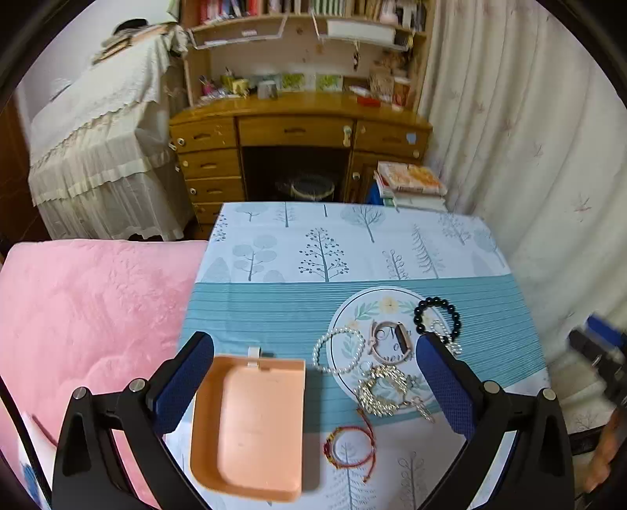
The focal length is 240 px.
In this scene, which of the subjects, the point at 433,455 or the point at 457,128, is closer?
the point at 433,455

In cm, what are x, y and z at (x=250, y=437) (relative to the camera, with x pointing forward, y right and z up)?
(24.0, -7.6, -21.4)

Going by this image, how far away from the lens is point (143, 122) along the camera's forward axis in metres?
0.758

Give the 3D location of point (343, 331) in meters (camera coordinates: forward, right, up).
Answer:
(0.339, 0.046, -0.094)

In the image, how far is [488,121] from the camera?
1.668 ft

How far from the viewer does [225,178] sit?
3.526ft

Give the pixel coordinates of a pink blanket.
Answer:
[90, 314]

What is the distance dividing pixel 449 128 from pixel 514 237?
22.32 inches

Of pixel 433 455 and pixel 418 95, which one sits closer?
pixel 433 455

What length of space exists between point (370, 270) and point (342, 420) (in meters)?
0.251

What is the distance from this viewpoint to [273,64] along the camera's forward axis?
3.339 feet

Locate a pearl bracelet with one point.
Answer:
(339, 351)

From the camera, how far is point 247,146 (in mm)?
1016

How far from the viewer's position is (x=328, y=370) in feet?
0.991

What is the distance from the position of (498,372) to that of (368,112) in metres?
1.011

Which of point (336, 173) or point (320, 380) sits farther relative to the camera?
point (336, 173)

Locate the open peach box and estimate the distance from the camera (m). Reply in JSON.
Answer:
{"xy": [251, 424], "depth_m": 0.251}

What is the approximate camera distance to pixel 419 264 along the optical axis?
427 mm

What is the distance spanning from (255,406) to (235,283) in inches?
7.90

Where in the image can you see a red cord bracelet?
(351,447)

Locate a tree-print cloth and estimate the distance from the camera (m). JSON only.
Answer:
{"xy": [353, 243], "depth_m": 0.452}

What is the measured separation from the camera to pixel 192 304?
1.172 ft

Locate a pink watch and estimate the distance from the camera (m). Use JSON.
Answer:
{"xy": [392, 339], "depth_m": 0.334}
